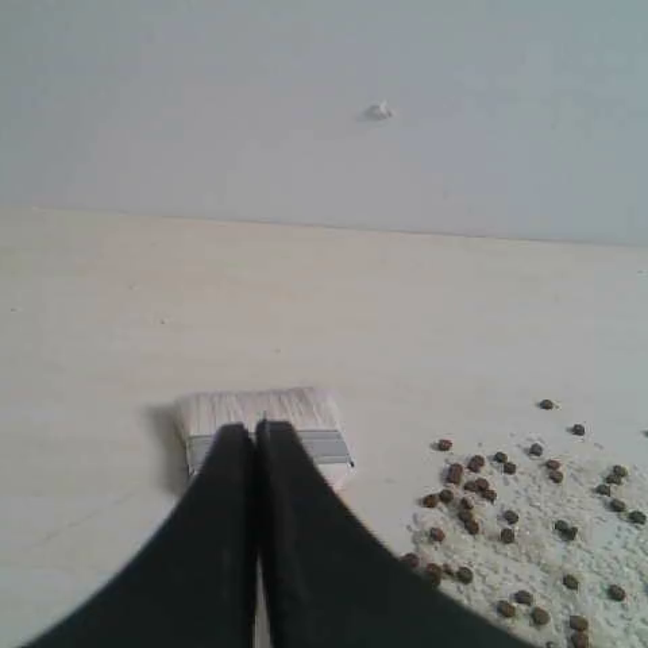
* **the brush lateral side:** right
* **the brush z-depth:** 43.8 cm
